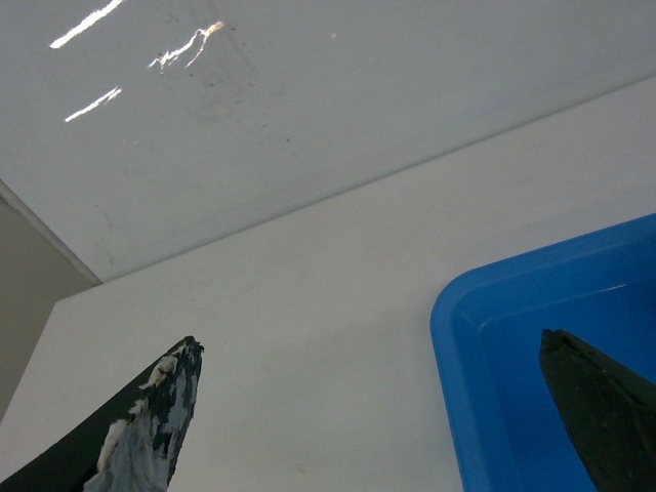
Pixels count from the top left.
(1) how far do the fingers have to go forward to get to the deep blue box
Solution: Roughly 4.7 inches.
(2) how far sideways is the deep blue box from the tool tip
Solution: 5.5 inches right.
